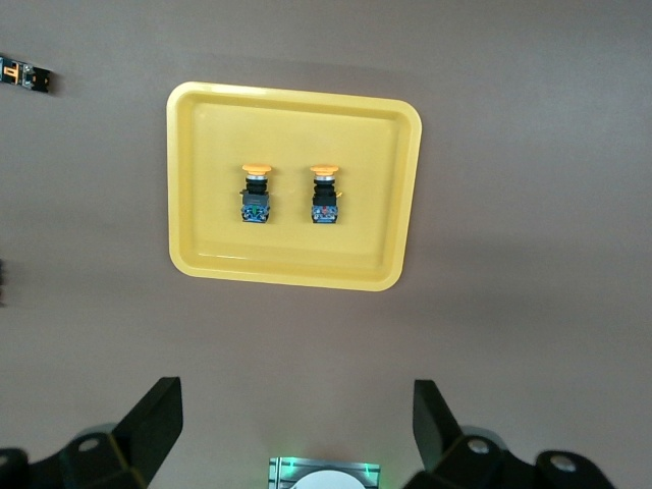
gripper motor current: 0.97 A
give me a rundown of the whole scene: A yellow tray sits on a plain grey surface with two small blue-and-black parts with orange caps lying side by side in it. Another small dark part is cut off at the left edge, with a bit of something dark below it. Two black gripper fingers come in from the bottom, with a partly visible white round item on a shiny greenish base between them.
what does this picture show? A wrist-camera view of a black gripper over a grey surface, with two small orange-capped components lying in a yellow tray.
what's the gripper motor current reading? The gripper motor current is 0.97 A.
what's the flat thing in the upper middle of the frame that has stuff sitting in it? It's a yellow rectangular tray with rounded corners and a raised rim.
Judge whether the spot at pixel (235,101) lies more than 89 cm away from the camera. Nope
